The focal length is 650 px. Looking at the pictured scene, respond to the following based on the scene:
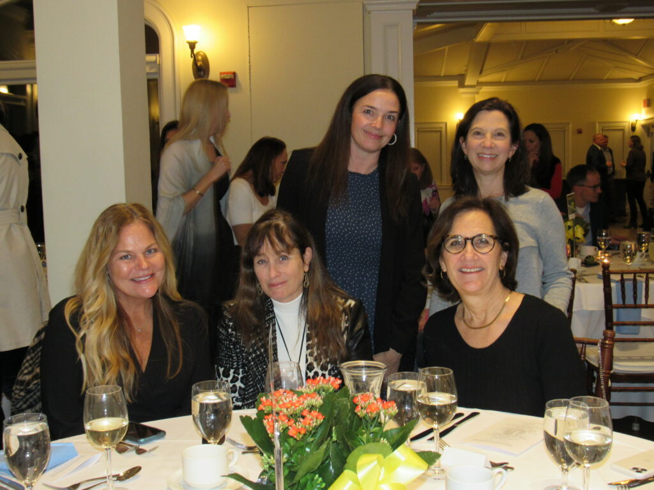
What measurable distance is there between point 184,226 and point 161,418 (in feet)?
4.11

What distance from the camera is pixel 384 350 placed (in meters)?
2.57

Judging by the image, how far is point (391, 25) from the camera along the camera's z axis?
5.89m

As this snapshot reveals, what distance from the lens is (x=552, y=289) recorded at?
245 cm

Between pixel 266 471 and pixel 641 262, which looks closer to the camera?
pixel 266 471

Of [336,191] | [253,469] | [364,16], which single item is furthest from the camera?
[364,16]

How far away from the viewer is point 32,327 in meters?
3.11

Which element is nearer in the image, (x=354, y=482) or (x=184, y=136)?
(x=354, y=482)

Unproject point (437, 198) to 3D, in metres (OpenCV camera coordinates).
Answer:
(1.04, -0.44, 6.15)

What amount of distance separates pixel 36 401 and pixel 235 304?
704 millimetres

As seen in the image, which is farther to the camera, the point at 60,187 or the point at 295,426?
the point at 60,187

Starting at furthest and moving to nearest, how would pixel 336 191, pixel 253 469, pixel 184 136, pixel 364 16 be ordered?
pixel 364 16 → pixel 184 136 → pixel 336 191 → pixel 253 469

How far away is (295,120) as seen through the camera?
6121 mm

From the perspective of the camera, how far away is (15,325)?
3066 millimetres

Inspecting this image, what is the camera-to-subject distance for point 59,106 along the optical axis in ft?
8.64

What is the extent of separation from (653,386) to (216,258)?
8.07ft

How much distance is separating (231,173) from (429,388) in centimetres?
506

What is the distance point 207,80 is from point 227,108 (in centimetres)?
18

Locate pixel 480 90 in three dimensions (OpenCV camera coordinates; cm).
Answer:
(356, -357, 1502)

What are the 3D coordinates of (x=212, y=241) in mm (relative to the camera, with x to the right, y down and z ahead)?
(-553, -17, 3129)

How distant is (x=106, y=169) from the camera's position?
2643 mm

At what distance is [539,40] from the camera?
1329 cm

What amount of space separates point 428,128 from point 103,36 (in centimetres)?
1264
